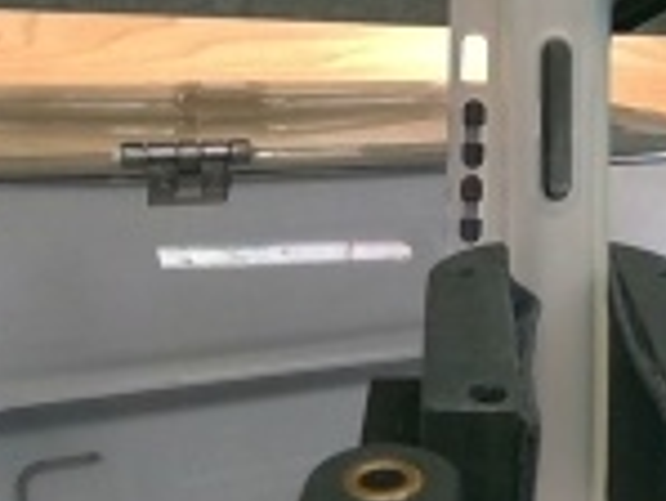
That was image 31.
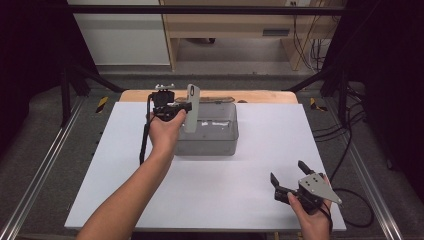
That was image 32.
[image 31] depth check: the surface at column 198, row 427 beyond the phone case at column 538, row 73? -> Yes.
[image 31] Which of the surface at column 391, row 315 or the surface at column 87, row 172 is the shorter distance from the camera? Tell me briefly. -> Should be the surface at column 87, row 172.
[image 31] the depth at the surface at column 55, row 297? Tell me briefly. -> 264 mm, roughly.
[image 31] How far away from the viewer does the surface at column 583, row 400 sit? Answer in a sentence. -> Its depth is about 93 mm.
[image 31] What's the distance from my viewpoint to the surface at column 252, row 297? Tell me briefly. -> Depth: 295 mm.
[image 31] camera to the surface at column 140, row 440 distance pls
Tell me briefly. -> Looks like 293 mm.
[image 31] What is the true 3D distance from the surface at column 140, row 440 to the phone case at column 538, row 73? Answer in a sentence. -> It's about 224 mm.
